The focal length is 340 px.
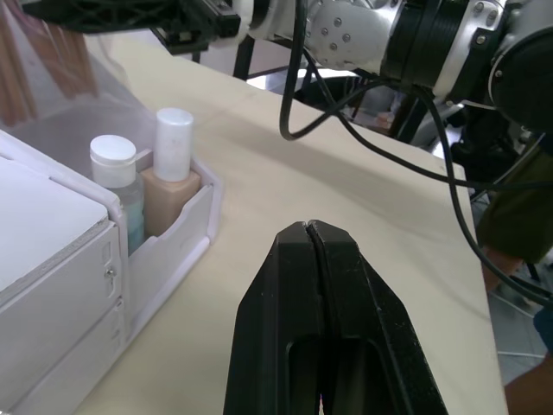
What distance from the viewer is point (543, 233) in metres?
0.877

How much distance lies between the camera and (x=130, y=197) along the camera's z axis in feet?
0.657

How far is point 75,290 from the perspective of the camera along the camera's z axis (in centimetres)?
13.3

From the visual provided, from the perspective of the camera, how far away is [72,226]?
0.126 metres

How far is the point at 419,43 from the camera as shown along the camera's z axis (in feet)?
0.728

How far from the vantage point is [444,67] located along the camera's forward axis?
22.5 cm

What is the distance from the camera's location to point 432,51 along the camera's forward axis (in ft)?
0.729

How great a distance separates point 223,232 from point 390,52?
0.660 ft

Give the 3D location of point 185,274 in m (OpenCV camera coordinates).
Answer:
(-0.068, 0.052, 0.257)

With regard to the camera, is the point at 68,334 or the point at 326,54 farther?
the point at 326,54

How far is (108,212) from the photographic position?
0.141 metres

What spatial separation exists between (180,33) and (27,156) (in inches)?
3.97

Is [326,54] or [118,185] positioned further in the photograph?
[326,54]

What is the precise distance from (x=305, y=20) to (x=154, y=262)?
178 millimetres

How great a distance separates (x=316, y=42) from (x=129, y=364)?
0.247 metres

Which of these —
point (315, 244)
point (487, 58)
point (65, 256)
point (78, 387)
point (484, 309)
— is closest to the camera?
point (315, 244)

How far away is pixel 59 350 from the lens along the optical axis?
0.138 metres

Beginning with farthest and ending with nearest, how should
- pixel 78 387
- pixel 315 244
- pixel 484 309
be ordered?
pixel 484 309 → pixel 78 387 → pixel 315 244

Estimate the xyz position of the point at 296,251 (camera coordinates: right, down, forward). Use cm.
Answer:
(0.5, 1.0, 7.4)

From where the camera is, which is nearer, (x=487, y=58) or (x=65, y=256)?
(x=65, y=256)

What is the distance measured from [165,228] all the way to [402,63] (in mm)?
203

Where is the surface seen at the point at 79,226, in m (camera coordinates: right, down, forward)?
(-0.074, 0.008, 0.128)
